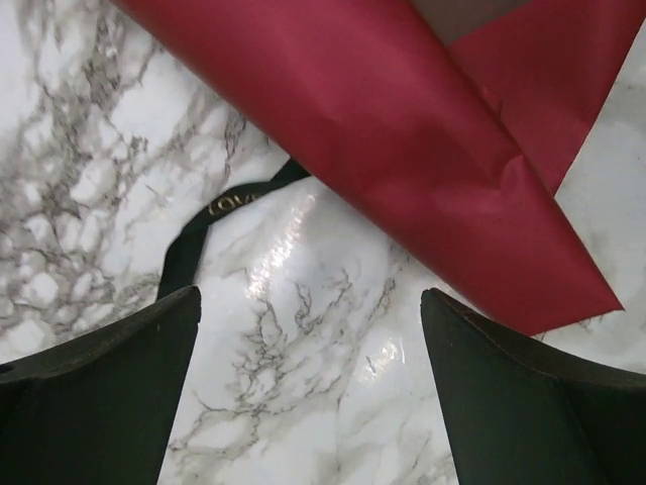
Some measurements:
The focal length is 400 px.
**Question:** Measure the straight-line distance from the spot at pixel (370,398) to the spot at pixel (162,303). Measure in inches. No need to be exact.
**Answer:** 7 in

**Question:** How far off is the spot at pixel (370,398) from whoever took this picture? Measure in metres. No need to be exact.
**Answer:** 0.26 m

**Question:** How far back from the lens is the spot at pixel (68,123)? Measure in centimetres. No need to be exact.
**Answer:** 26 cm

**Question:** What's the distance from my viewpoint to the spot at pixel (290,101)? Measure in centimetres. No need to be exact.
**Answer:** 18 cm

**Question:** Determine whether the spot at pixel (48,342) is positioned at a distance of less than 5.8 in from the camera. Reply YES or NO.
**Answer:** NO

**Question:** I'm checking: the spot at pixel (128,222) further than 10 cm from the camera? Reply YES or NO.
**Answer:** YES

